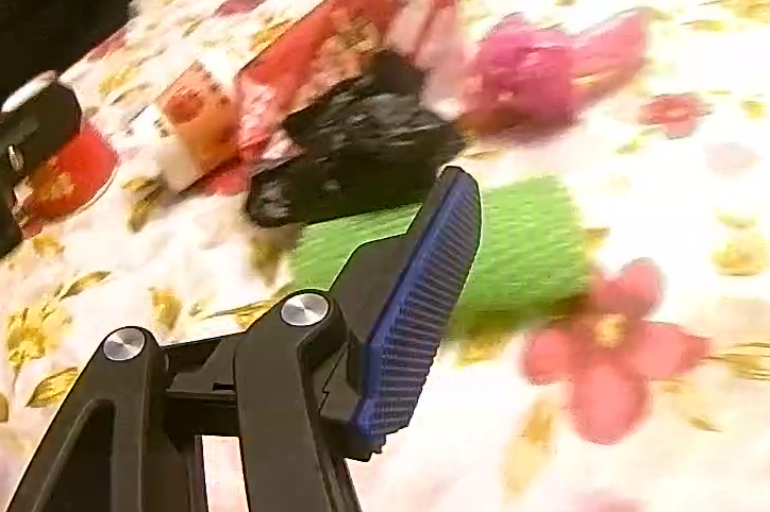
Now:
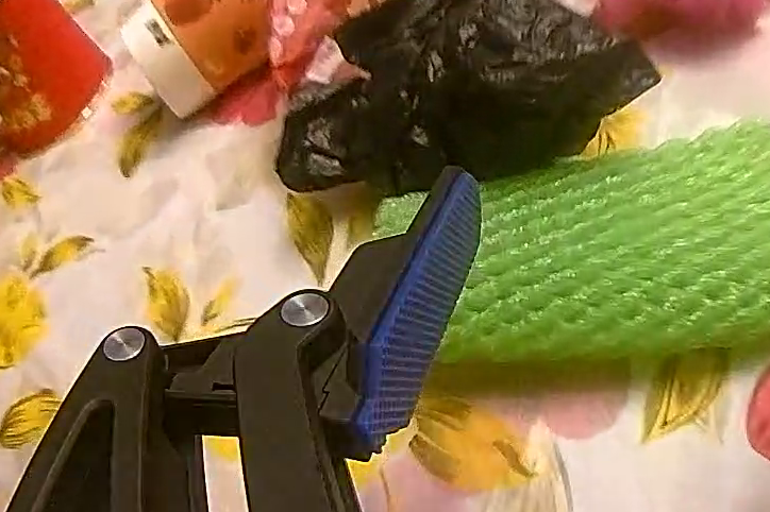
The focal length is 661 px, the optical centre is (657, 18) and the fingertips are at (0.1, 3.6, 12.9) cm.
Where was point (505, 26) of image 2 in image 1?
[378, 114]
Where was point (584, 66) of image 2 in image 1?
[424, 137]
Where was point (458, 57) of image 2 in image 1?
[352, 134]
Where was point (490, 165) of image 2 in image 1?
[373, 201]
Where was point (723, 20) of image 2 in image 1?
[550, 114]
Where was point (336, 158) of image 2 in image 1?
[284, 206]
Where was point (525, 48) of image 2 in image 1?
[388, 126]
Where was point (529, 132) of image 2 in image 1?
[392, 176]
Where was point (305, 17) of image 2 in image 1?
[264, 116]
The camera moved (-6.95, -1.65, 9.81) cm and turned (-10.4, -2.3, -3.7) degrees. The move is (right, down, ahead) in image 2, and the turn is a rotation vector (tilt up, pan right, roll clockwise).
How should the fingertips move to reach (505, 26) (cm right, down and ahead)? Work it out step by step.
Same point in image 1: (378, 114)
Lens distortion: too large to triangulate
Depth ~ 17.2 cm
Right of the camera = (x - centre x) * depth / focal length = (505 - 657) * 17.2 / 661 = -4.0 cm
Down from the camera = (y - centre y) * depth / focal length = (26 - 18) * 17.2 / 661 = 0.2 cm
Offset = (right, down, depth) - fingertips = (-4.0, 0.2, 17.2) - (0.1, 3.6, 12.9) = (-4.1, -3.4, 4.3) cm
Between the fingers? no
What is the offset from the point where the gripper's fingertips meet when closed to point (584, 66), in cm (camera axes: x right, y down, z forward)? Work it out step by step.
Same point in image 1: (424, 137)
Lens distortion: too large to triangulate
Depth ~ 16.7 cm
Right of the camera = (x - centre x) * depth / focal length = (584 - 657) * 16.7 / 661 = -1.8 cm
Down from the camera = (y - centre y) * depth / focal length = (66 - 18) * 16.7 / 661 = 1.2 cm
Offset = (right, down, depth) - fingertips = (-1.8, 1.2, 16.7) - (0.1, 3.6, 12.9) = (-1.9, -2.4, 3.8) cm
Between the fingers? no
